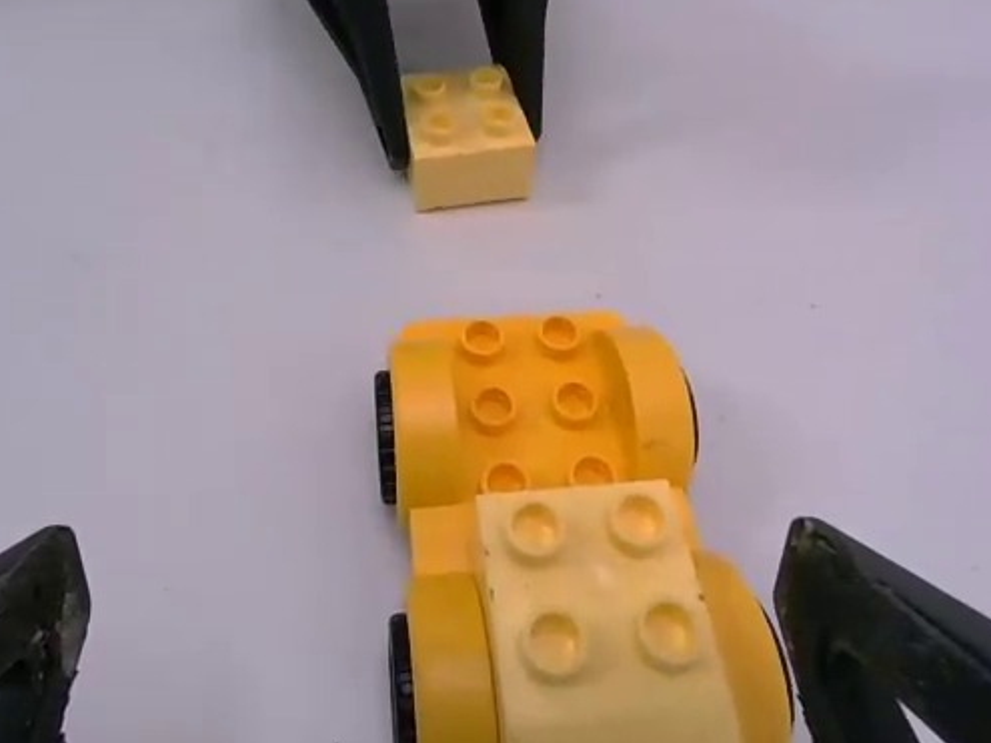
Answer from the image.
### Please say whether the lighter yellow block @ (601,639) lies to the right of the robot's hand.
yes

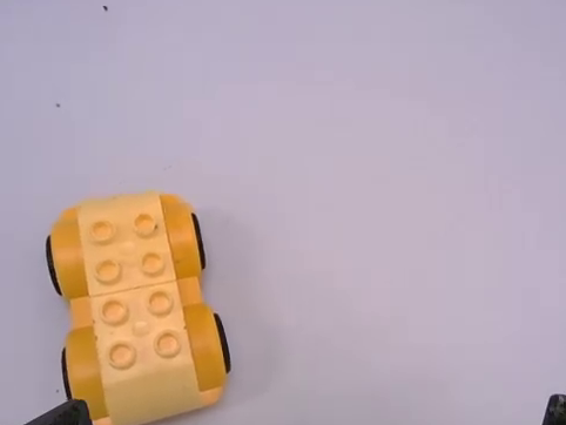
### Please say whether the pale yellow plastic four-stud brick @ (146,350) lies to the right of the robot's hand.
no

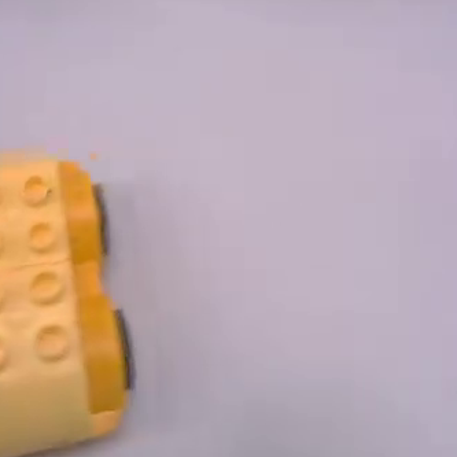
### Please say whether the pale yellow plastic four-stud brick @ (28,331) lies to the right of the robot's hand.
no

